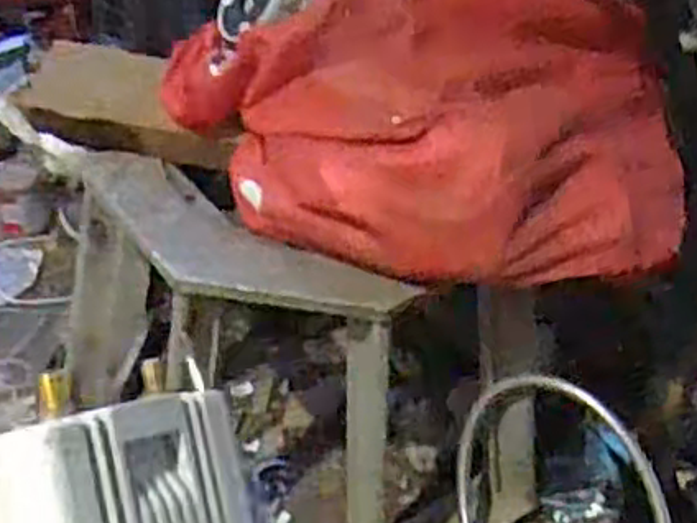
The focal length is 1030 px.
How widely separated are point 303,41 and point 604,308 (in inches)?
18.20

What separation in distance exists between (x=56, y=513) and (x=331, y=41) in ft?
1.883

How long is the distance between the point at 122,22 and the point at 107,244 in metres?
0.624

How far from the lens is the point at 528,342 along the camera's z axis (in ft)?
3.013

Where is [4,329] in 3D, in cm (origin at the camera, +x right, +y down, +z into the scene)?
(-40.9, 8.1, 124.5)

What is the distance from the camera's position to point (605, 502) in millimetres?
1005

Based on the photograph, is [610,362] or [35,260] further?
[35,260]

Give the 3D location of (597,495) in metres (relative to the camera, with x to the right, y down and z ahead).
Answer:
(0.247, 0.232, 1.010)

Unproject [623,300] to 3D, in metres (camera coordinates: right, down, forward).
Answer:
(0.289, 0.041, 1.066)

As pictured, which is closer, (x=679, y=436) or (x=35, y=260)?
(x=679, y=436)

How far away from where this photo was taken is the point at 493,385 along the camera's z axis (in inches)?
37.22

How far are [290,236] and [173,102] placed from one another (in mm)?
153

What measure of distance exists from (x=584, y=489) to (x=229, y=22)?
22.28 inches

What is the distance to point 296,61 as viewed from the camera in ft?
2.641

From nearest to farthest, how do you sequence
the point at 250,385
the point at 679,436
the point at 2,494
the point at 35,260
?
1. the point at 2,494
2. the point at 679,436
3. the point at 250,385
4. the point at 35,260

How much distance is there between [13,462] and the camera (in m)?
0.284

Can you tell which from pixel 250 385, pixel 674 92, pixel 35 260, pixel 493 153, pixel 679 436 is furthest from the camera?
pixel 35 260

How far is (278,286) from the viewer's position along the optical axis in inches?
31.24

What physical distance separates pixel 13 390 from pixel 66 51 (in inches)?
15.36

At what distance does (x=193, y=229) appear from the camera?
828 mm

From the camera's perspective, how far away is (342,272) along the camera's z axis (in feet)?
2.608

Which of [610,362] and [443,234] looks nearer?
[443,234]

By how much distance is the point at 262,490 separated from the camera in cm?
106.9
